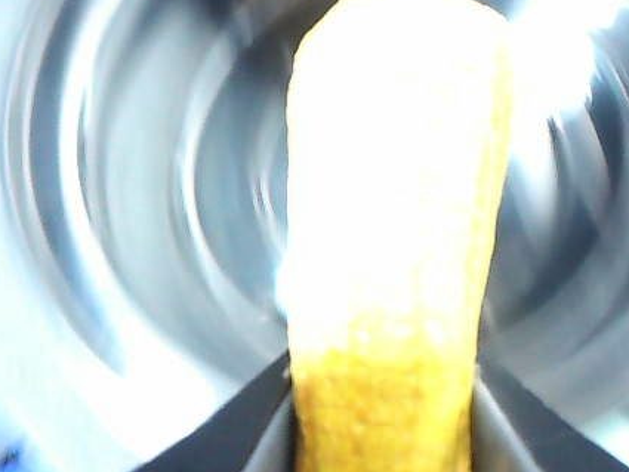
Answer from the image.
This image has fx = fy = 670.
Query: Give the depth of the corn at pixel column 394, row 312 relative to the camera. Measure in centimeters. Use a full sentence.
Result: Seen from the camera, the corn at pixel column 394, row 312 lies at a depth of 10.6 centimeters.
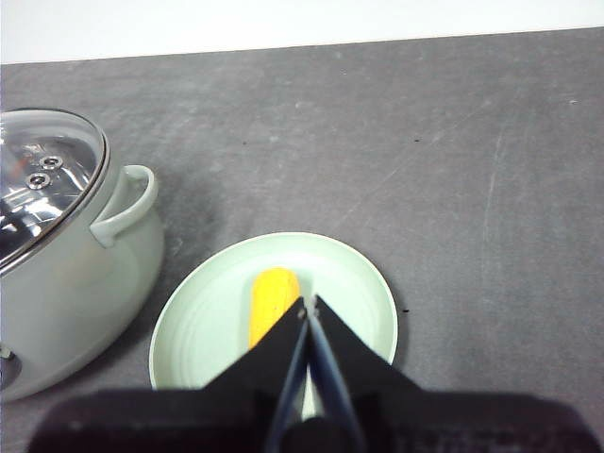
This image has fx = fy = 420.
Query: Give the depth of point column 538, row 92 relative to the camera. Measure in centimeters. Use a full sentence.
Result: Seen from the camera, point column 538, row 92 lies at a depth of 55.5 centimeters.
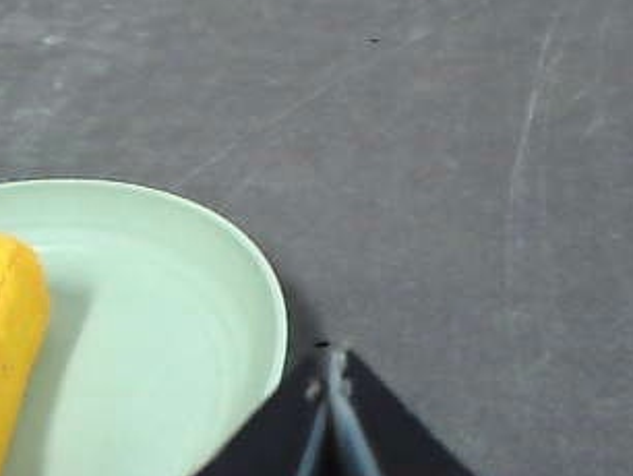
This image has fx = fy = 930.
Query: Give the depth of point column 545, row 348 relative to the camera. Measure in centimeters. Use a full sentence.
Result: Seen from the camera, point column 545, row 348 lies at a depth of 30.6 centimeters.
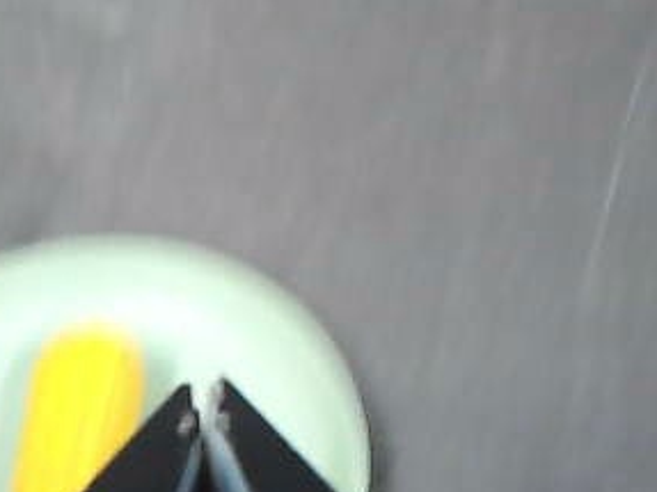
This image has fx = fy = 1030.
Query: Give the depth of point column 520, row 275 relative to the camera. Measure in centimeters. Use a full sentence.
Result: Seen from the camera, point column 520, row 275 lies at a depth of 45.0 centimeters.
